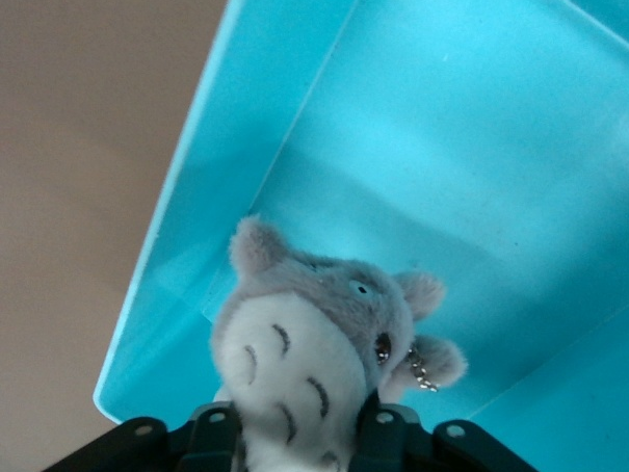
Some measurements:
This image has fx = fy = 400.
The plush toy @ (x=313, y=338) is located 6 centimetres from the end effector's fingertips.
